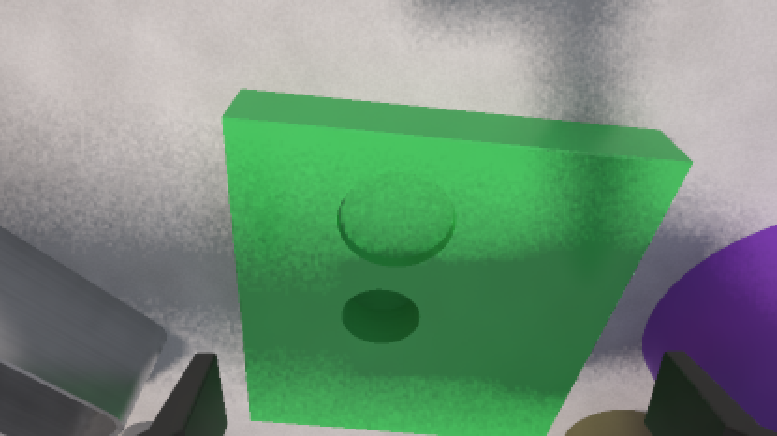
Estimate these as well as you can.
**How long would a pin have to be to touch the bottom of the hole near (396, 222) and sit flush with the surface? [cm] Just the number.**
0.3

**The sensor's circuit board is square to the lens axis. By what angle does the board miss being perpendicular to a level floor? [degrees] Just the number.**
53

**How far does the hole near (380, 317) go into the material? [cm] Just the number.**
1.3

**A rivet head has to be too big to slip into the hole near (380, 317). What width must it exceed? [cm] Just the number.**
2.3

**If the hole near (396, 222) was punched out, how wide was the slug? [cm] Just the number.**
2.9

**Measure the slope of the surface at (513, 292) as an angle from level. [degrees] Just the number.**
0

